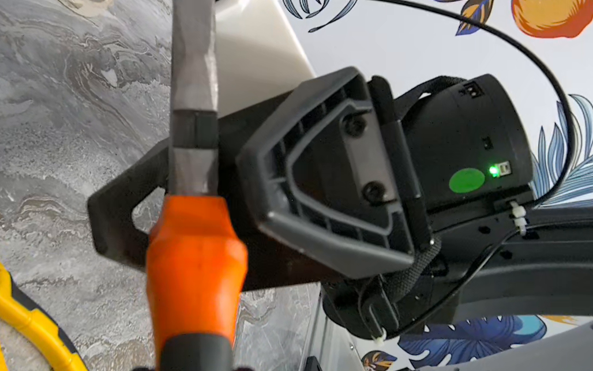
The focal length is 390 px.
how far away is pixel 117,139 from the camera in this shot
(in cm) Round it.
around 32 centimetres
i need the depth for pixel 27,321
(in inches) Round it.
around 7 inches
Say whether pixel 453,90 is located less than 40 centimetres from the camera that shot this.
yes
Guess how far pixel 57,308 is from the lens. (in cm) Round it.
around 22 centimetres
